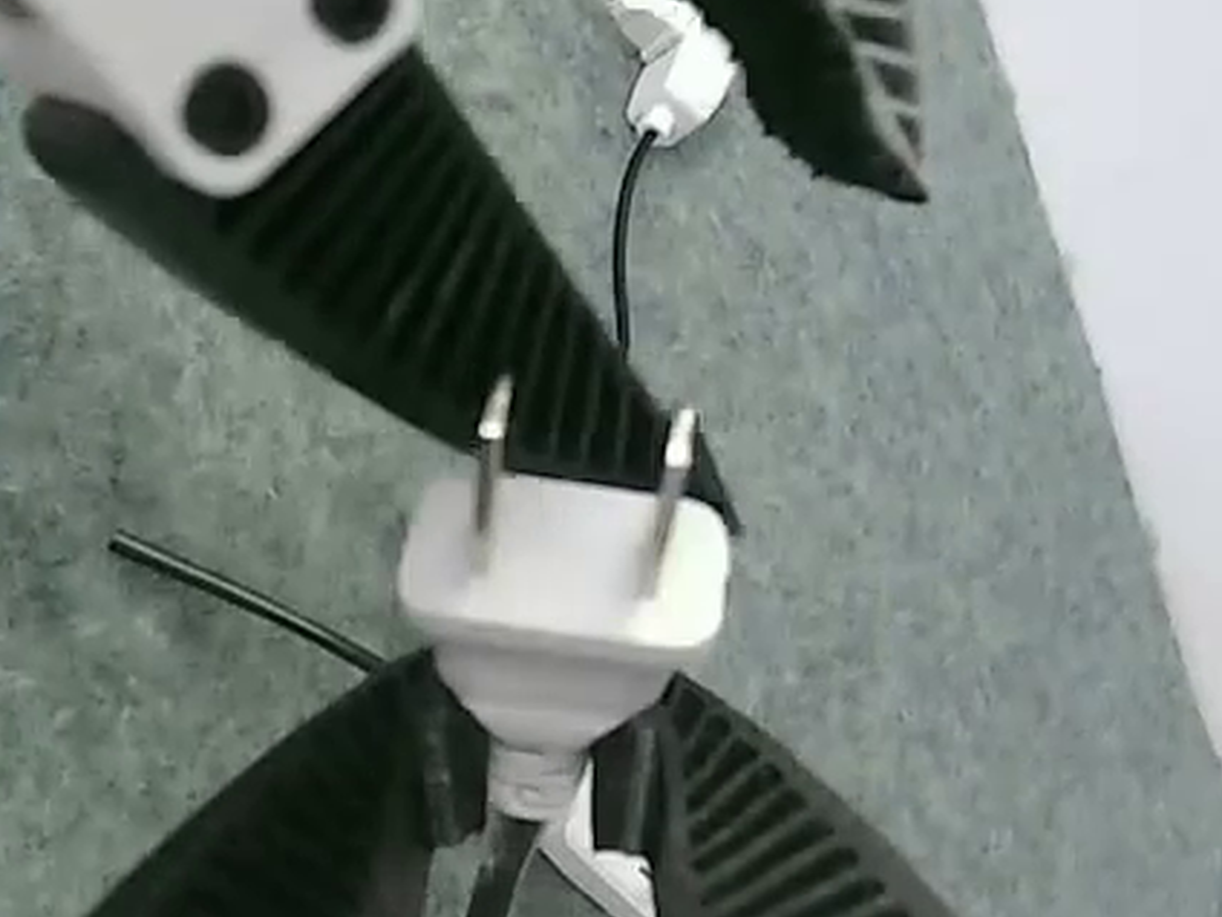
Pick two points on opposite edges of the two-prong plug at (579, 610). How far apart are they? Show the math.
Real size ~ 2.4 cm
Opposite edges: (398, 581), (716, 632)
Size in pixels = sqrt((716 - 398)**2 + (632 - 581)**2) = 322 px
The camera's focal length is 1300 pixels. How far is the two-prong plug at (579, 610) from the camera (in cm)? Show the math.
Depth = focal length * real size / size in pixels = 1300 * 2.4 / 322 = 9.7 cm
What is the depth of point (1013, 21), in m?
0.55
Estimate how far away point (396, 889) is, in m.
0.10
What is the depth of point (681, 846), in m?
0.10
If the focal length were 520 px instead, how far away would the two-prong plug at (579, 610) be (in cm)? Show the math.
Depth = focal length * real size / size in pixels = 520 * 2.4 / 322 = 3.9 cm
